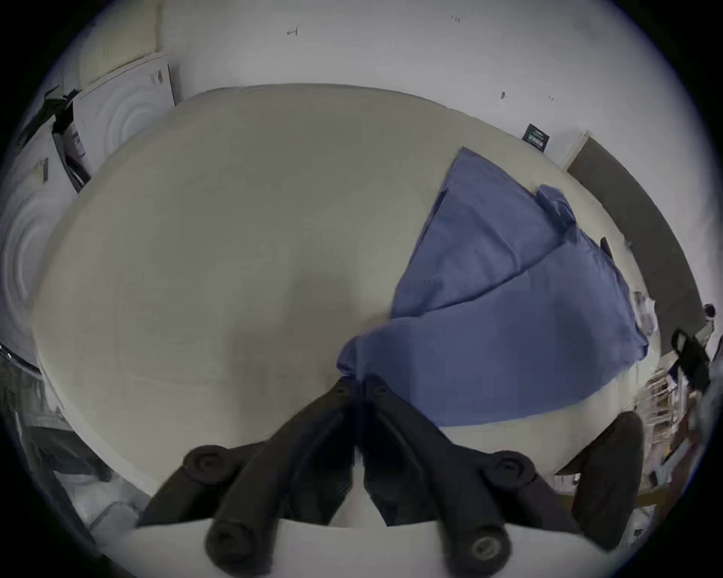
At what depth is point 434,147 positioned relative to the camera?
1.026 ft

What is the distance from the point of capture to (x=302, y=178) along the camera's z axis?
20.8cm

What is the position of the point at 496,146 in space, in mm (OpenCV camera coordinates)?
(393, -418, 449)

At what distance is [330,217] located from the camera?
18.8 centimetres

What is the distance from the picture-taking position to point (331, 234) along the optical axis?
0.592ft

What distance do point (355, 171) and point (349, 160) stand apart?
27 millimetres

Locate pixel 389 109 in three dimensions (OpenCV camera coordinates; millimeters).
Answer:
(71, -464, 417)

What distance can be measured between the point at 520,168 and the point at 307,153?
1.759ft

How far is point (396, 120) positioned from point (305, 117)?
7.71 inches

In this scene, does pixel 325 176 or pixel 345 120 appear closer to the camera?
pixel 325 176

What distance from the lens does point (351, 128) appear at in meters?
0.30

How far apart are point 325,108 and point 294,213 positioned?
374 millimetres

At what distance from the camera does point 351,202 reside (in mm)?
200

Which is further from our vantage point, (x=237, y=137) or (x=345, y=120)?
(x=345, y=120)

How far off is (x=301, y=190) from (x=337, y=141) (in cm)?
13.6

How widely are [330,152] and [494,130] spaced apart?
0.88m

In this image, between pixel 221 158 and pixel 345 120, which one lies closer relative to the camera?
pixel 221 158

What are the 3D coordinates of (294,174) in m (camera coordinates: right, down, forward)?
(-0.076, -0.130, 0.211)

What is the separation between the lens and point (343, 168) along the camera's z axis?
22.7cm

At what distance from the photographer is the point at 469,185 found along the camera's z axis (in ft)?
0.83

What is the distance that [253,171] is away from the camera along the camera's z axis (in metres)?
0.21
